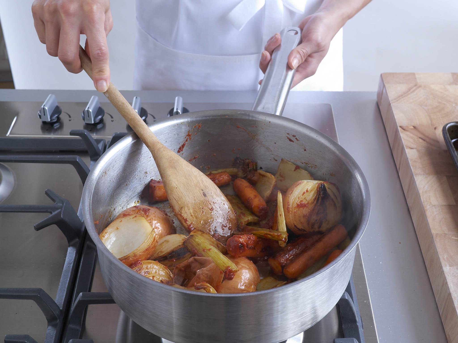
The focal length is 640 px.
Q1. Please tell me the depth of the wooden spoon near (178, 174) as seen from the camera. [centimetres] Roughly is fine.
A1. It's about 60 cm away.

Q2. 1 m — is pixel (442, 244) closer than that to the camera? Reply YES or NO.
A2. YES.

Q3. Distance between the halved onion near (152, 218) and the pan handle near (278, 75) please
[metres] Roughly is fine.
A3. That's roughly 0.20 m.

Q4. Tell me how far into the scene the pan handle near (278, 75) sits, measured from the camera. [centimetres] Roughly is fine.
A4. The pan handle near (278, 75) sits about 66 cm away.

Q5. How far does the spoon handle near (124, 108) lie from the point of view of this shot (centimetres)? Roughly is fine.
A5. 59 cm.

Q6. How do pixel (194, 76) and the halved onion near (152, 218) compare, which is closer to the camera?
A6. Pretty sure it's the halved onion near (152, 218).

